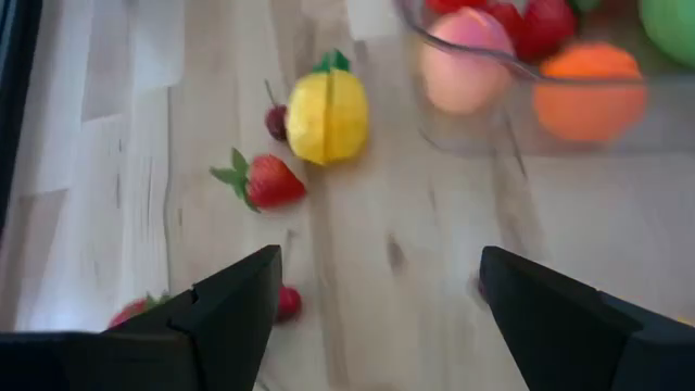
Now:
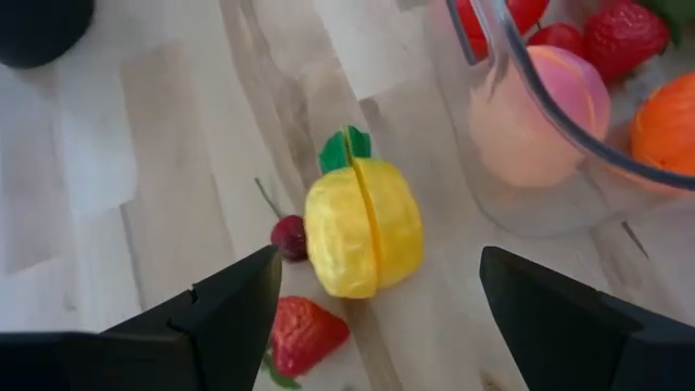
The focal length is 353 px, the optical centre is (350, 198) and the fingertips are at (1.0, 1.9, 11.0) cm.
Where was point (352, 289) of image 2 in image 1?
[308, 148]
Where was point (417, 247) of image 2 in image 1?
[360, 130]
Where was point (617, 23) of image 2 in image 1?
[540, 7]
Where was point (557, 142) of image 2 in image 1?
[468, 74]
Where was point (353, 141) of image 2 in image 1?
[335, 58]
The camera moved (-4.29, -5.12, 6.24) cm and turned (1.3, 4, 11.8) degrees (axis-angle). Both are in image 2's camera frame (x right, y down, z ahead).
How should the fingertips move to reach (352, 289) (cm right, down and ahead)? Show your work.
Match in image 1: (308, 148)
Lens distortion: small
With the camera's turn undone = (308, 148) rotated by (-1.3, -4, -11.8) degrees = (274, 168)
Parallax in y = 168 - 289 = -121 px
Pixels from centre = 168 - 198 = -30 px
Depth = (focal length * move down - pixels from centre * move ahead) / parallax = (353 * (-5.12) - (-30) * 6.24) / (-121) = (-1807.36 - (-187.2)) / (-121) = -1620.16 / (-121) = 13.4 cm
Right of the camera = (x - centre x) * depth / focal length = (352 - 350) * 13.4 / 353 = 0.1 cm
Down from the camera = (y - centre y) * depth / focal length = (289 - 198) * 13.4 / 353 = 3.5 cm
From the fingertips = (right, down, depth) - fingertips = (0.1, 3.5, 13.4) - (1.0, 1.9, 11.0) = (-0.9, 1.6, 2.4) cm
Between the fingers? no
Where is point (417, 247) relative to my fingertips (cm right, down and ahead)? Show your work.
Match in image 1: (360, 130)
Lens distortion: small
With the camera's turn undone = (360, 130) rotated by (-1.3, -4, -11.8) degrees = (322, 140)
Parallax in y = 140 - 247 = -107 px
Pixels from centre = 140 - 198 = -58 px
Depth = (focal length * move down - pixels from centre * move ahead) / parallax = (353 * (-5.12) - (-58) * 6.24) / (-107) = (-1807.36 - (-361.92)) / (-107) = -1445.44 / (-107) = 13.5 cm
Right of the camera = (x - centre x) * depth / focal length = (417 - 350) * 13.5 / 353 = 2.6 cm
Down from the camera = (y - centre y) * depth / focal length = (247 - 198) * 13.5 / 353 = 1.9 cm
From the fingertips = (right, down, depth) - fingertips = (2.6, 1.9, 13.5) - (1.0, 1.9, 11.0) = (1.6, 0.0, 2.5) cm
Between the fingers? no
